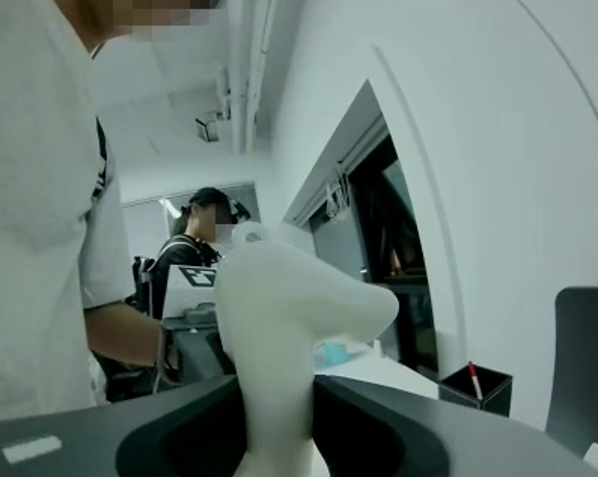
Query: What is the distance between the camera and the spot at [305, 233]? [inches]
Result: 114.2 in from the camera.
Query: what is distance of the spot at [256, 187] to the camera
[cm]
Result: Somewhere near 290.3 cm.
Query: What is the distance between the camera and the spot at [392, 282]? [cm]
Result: 132.2 cm, roughly.
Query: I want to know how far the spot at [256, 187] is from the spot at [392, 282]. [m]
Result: Looks like 2.149 m.
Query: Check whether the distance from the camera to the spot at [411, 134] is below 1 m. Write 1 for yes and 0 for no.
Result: 1
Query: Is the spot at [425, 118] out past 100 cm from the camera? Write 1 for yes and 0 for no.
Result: 0
